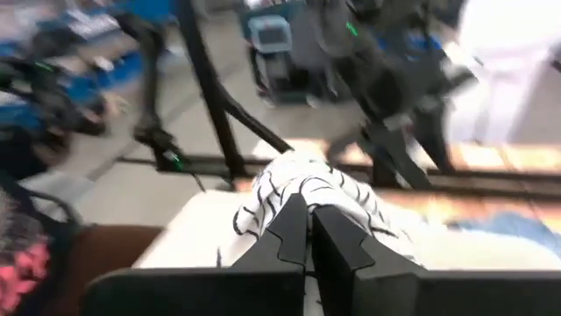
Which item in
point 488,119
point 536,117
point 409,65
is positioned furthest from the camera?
point 536,117

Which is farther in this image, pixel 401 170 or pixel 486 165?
pixel 486 165

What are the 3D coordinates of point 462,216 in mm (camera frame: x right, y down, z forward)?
(342, 106, 533)

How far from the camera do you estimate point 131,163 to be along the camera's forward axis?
7.853ft

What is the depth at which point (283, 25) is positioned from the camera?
227.5cm

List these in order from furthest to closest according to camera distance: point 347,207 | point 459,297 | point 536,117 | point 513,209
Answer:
1. point 536,117
2. point 513,209
3. point 347,207
4. point 459,297

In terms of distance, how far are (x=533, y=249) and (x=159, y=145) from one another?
801 millimetres

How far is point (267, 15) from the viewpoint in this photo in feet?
7.610

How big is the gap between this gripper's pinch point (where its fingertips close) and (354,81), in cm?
24.0

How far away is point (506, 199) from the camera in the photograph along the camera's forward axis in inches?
21.39

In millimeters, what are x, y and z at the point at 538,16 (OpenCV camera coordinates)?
(1108, -621, 1217)

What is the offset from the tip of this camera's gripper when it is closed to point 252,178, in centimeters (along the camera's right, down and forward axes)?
(-8.8, 2.9, 63.2)

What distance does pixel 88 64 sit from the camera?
3.243 m

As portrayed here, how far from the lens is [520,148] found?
64.8cm

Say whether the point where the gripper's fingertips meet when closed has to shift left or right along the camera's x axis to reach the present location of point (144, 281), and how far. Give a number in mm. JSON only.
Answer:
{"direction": "left", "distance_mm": 27}

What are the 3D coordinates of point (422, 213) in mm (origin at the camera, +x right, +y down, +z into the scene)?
(276, 104, 551)

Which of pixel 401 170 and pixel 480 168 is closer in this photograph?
pixel 401 170

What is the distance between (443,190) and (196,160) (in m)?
0.650

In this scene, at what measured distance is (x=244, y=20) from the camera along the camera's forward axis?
2.384 meters

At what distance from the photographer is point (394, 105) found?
0.994 feet

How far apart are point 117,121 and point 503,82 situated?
138.60 inches

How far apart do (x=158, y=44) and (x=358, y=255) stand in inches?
33.12

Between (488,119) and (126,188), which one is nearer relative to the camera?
(488,119)

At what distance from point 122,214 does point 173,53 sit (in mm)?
3770

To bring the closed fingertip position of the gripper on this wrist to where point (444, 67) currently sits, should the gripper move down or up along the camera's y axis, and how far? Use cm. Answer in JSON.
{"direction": "up", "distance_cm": 11.6}

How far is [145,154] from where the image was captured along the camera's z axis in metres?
2.471

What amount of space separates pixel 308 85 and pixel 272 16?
67.3 cm
